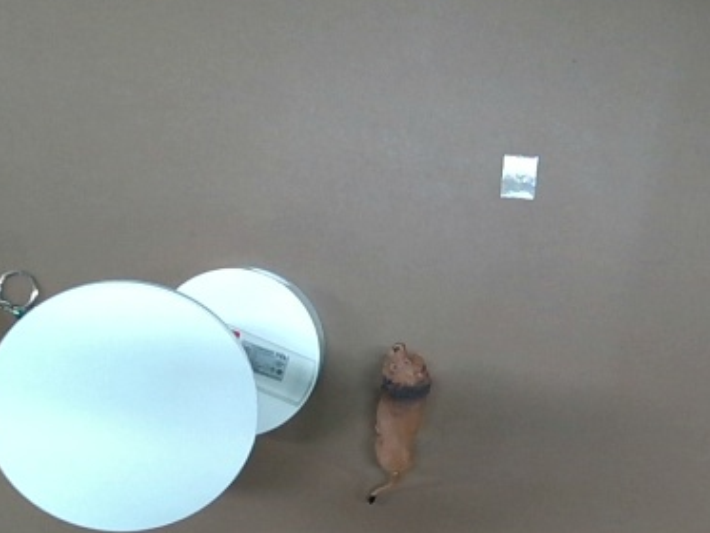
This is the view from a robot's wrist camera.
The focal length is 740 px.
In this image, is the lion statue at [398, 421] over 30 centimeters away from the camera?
yes
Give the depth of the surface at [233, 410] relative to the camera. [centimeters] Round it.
33 centimeters
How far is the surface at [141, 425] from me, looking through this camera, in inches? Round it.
13 inches
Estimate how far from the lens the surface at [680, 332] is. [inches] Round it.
21 inches
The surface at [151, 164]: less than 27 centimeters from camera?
no
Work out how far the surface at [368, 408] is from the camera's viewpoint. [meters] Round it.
0.54 meters
